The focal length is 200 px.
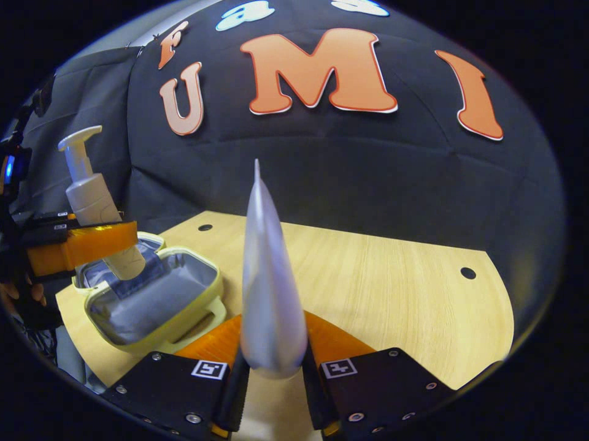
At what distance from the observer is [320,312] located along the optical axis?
330 millimetres

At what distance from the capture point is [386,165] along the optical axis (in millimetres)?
439

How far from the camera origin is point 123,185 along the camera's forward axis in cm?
74.9

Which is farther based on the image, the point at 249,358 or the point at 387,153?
the point at 387,153

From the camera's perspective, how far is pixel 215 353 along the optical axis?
0.243ft

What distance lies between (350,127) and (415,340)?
20.48 inches

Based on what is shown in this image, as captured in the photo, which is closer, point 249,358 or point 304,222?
point 249,358

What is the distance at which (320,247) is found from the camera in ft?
1.761

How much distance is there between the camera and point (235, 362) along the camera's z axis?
7.0cm

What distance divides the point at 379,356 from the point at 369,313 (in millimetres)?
296

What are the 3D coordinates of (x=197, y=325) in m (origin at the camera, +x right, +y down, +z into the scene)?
(-0.172, 0.221, 0.286)

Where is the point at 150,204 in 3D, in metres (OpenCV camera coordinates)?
(-0.734, -0.098, 0.821)

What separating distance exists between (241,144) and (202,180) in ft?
0.867

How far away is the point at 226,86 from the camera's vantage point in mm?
442

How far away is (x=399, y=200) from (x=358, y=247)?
7.28 inches

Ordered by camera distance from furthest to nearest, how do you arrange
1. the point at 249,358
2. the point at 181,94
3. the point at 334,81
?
the point at 181,94 > the point at 334,81 > the point at 249,358

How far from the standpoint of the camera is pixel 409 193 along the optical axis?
0.455 m

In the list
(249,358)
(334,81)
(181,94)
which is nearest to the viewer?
(249,358)

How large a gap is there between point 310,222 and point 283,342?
557 mm

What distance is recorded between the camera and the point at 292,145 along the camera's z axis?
50.1cm

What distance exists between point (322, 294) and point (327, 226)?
29.2cm

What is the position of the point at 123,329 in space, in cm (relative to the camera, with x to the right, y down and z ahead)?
(-33.6, 25.3, 22.3)

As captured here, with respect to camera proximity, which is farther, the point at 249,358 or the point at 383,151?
the point at 383,151
